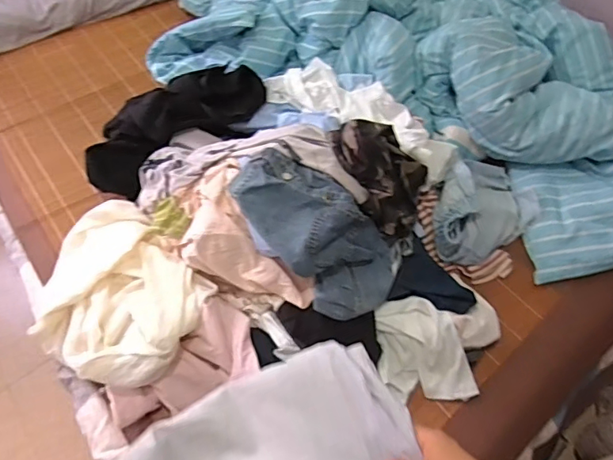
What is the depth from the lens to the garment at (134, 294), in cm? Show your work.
Edge pixels: (146, 215), (45, 352)
True size across the line of sight ≈ 29.2 cm
Size in pixels = sqrt((146 - 45)^2 + (352 - 215)^2) = 170 px
Focal length ≈ 480 px
Distance from the camera = focal length * true size / size in pixels = 480 * 29.2 / 170 = 82.4 cm
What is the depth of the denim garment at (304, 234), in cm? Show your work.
Edge pixels: (253, 155), (379, 307)
True size across the line of sight ≈ 33.5 cm
Size in pixels = sqrt((379 - 253)^2 + (307 - 155)^2) = 197 px
Distance from the camera = focal length * true size / size in pixels = 480 * 33.5 / 197 = 81.6 cm
